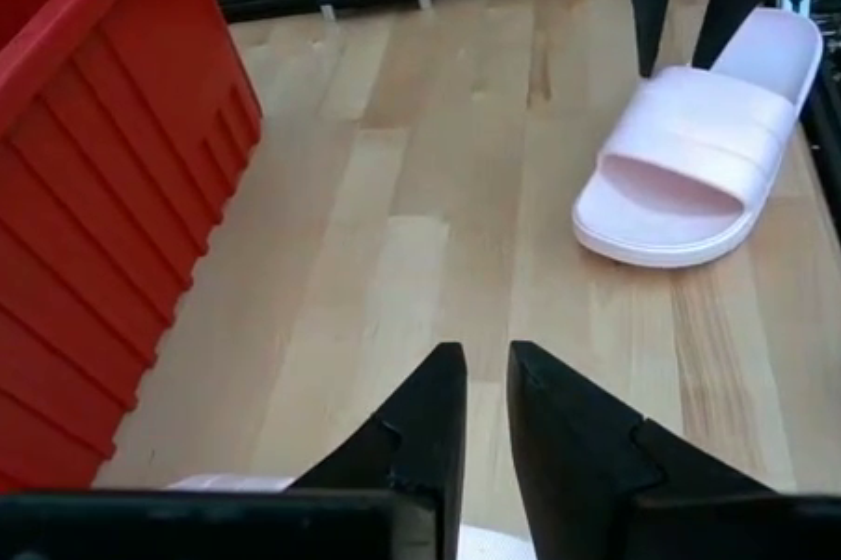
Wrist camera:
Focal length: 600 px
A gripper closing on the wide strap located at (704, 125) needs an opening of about 3.5 in.
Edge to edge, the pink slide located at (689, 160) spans 3.7 in.
